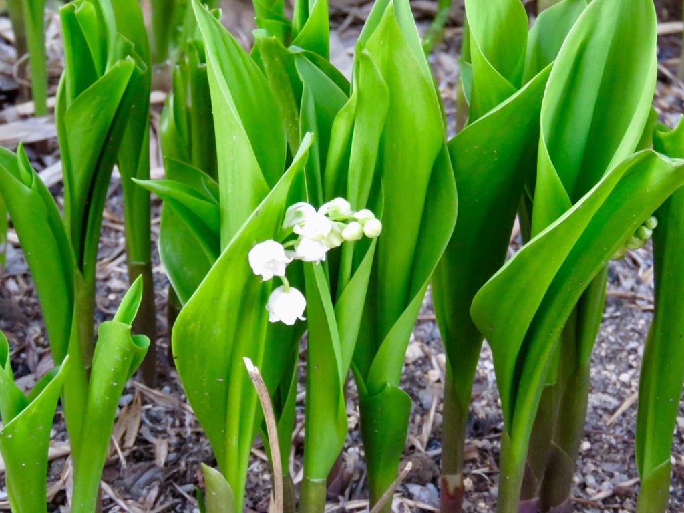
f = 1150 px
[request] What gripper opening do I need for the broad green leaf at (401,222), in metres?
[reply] Something like 0.029 metres.
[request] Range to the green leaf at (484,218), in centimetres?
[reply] Estimated at 28.2 centimetres.
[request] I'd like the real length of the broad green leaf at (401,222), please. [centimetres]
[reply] I'd guess 11.6 centimetres.
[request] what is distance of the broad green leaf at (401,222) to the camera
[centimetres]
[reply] 26.9 centimetres or so.
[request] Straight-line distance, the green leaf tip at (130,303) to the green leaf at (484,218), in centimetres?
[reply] It comes to 8.8 centimetres.
